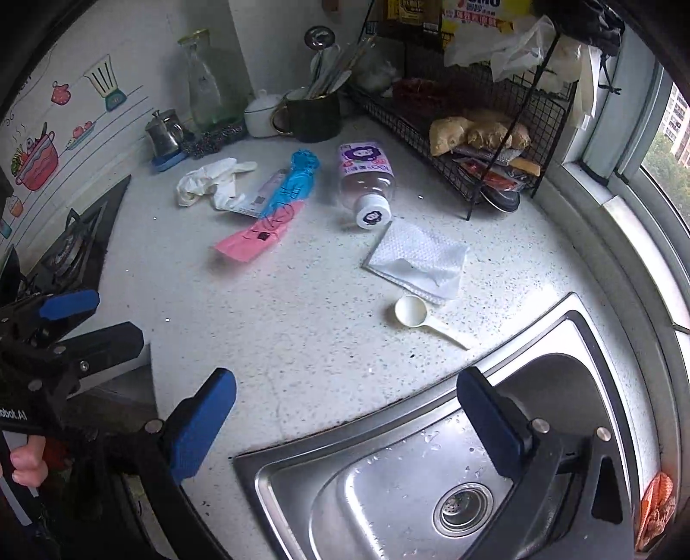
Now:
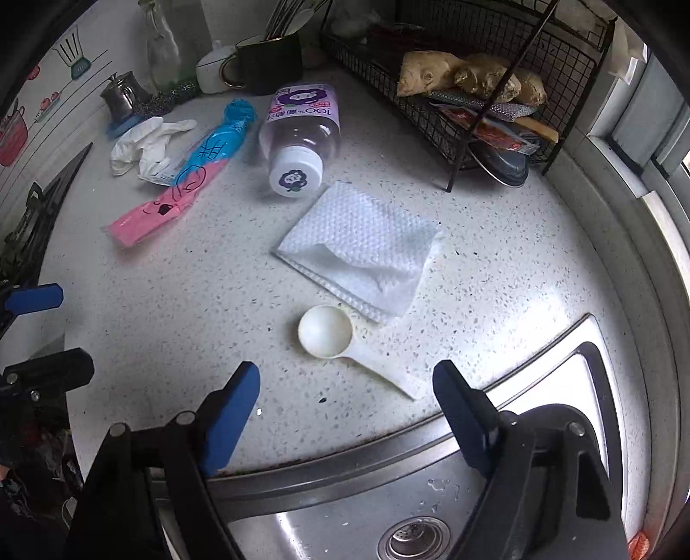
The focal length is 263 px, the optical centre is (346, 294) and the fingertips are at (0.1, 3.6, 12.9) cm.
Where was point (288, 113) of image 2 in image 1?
[360, 168]
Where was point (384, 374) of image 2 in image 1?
[448, 334]
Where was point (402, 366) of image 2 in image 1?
[457, 330]
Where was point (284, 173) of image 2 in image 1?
[367, 213]
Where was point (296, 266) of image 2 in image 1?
[382, 274]
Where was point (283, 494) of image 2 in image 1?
[387, 429]
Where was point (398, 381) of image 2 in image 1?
[456, 338]
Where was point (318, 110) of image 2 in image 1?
[380, 167]
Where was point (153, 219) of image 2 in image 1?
[256, 243]
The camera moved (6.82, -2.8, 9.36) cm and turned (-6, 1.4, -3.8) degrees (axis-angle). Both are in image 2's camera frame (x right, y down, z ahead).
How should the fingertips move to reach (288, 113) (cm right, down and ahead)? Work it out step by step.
In image 1: (360, 168)
Lens distortion: too large to triangulate
Depth ≈ 16.8 cm
Right of the camera ≈ -4.6 cm
Down from the camera ≈ -14.4 cm
From the fingertips = (right, down, depth) − fingertips = (-4.6, -14.4, 16.8) − (0.1, 3.6, 12.9) = (-4.7, -18.0, 3.9) cm
Between the fingers? no
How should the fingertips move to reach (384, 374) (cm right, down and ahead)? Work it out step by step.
In image 1: (448, 334)
Lens distortion: small
With the camera's turn undone = (448, 334) rotated by (6, -1.4, 3.8) degrees = (438, 312)
Disparity in y = 312 − 374 = -62 px
Pixels from centre = 312 − 294 = 18 px
Depth = (focal length × move down − pixels from centre × move ahead) / disparity = (263 × (-2.8) − 18 × 9.36) / (-62) = (-736.4 − 168.48) / (-62) = -904.88 / (-62) = 14.6 cm
Right of the camera ≈ 2.2 cm
Down from the camera ≈ 4.7 cm
From the fingertips = (right, down, depth) − fingertips = (2.2, 4.7, 14.6) − (0.1, 3.6, 12.9) = (2.1, 1.1, 1.7) cm
Between the fingers? maybe
